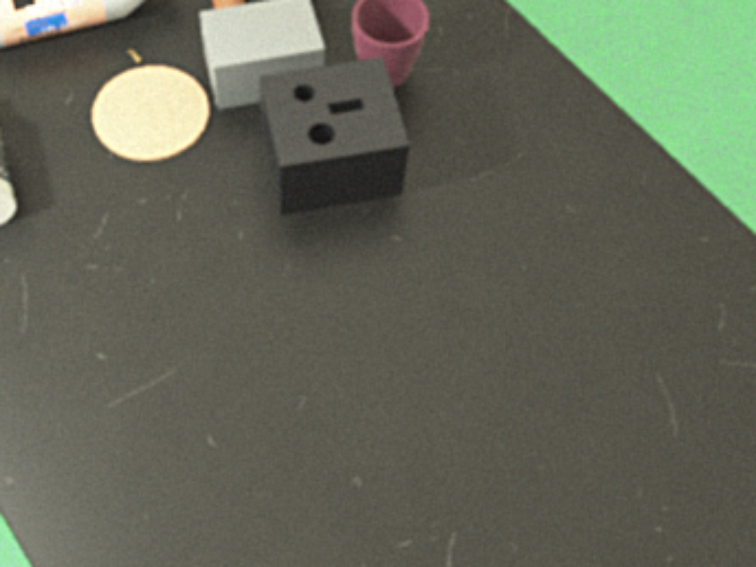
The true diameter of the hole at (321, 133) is 22 millimeters.
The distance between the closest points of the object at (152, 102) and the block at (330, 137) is 51 millimeters.
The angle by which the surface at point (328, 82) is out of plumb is 90 deg.
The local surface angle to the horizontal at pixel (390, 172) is 90 deg.
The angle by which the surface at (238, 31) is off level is 0 deg.
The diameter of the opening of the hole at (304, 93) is 19 millimeters.
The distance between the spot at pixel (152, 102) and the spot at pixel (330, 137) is 187 millimeters.
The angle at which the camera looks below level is 60 deg.
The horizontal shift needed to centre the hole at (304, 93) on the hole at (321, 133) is 45 millimeters.
